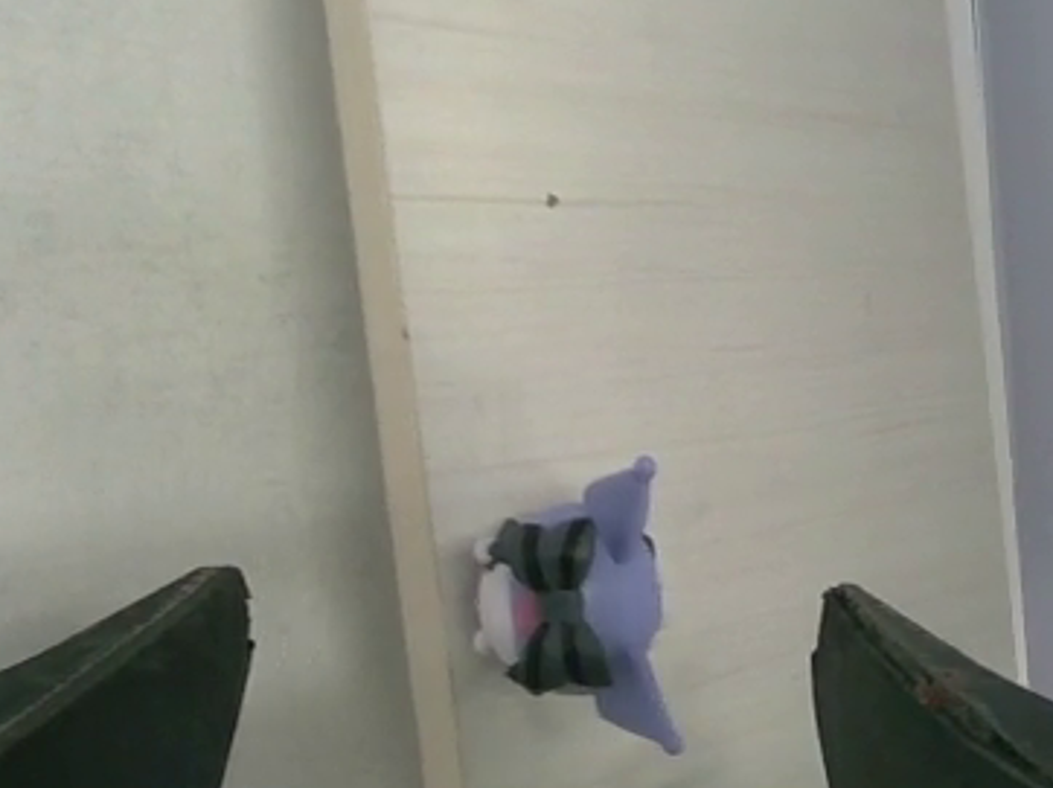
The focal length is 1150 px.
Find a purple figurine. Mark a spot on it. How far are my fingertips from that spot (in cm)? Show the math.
Where the fingertips would meet: at (525, 604), depth ≈ 14.9 cm
Purple figurine: at (565, 574), depth ≈ 19.5 cm
Ahead = object depth - fingertip depth = 19.5 - 14.9 = 4.6 cm
Right of the fingertips ≈ 0.5 cm
Down from the fingertips ≈ 0.0 cm
Distance = √(ahead² + right² + down²) = √(4.6² + 0.5² + 0.0²) = 4.6 cm
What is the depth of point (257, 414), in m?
0.271
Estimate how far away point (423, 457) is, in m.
0.224
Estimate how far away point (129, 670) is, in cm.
11.0
